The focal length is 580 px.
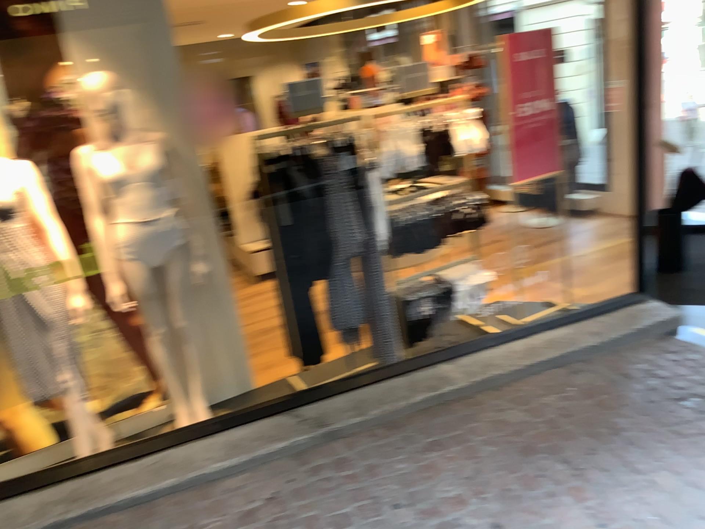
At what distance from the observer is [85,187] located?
8.34ft

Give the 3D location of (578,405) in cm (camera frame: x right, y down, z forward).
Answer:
(107, 64, 268)

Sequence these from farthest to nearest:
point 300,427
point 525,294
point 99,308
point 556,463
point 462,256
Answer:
point 525,294, point 462,256, point 99,308, point 300,427, point 556,463

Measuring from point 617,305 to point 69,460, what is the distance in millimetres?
3151

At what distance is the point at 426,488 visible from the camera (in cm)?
221

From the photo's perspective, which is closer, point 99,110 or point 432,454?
point 432,454

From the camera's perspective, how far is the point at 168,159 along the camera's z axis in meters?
2.90

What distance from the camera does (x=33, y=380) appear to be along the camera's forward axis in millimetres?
2502

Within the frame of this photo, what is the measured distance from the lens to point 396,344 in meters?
3.28

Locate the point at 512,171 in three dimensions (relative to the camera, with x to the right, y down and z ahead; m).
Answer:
(0.97, -0.55, 3.42)

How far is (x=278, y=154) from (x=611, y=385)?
196 cm

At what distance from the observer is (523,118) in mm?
3385

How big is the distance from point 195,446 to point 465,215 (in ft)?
6.13

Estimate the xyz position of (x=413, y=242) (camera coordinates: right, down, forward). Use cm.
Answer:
(36, -12, 319)

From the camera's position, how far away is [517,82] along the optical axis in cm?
333

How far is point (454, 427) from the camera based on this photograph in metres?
2.59

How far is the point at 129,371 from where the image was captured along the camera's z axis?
3.10 metres

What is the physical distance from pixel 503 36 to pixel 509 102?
0.36m

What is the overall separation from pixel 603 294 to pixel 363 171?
2.61m

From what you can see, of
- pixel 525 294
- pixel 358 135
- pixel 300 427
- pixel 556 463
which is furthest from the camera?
pixel 525 294

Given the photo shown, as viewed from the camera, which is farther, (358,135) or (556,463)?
(358,135)

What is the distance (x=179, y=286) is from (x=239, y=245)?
40 centimetres
